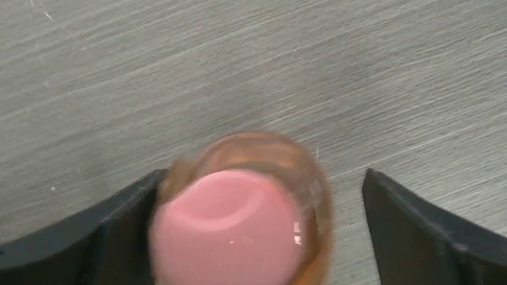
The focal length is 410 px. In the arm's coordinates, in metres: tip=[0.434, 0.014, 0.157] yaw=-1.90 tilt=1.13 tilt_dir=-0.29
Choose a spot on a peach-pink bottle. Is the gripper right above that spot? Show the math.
Peach-pink bottle: at (240, 233)
Going straight down, the gripper lands at: (284, 206)
Error right in the image ≈ -0.003 m
Error up in the image ≈ -0.019 m
Image right, in the arm's axes = (cos(yaw), sin(yaw)) = (cos(-1.90), sin(-1.90)) = (-0.323, -0.946)
Image up, in the arm's axes = (-sin(yaw), cos(yaw)) = (0.946, -0.323)
Move = error right × image right + error up × image up = -0.003 × (-0.323, -0.946) + (-0.019) × (0.946, -0.323) = (-0.017, 0.009) m
Goal = tip + move = (0.434, 0.014) + (-0.017, 0.009) = (0.417, 0.023) m
Distance to move = √((-0.017)² + 0.009²) = 0.019 m
Lined up (within 0.02 m)? 0.019 < 0.02, so yes
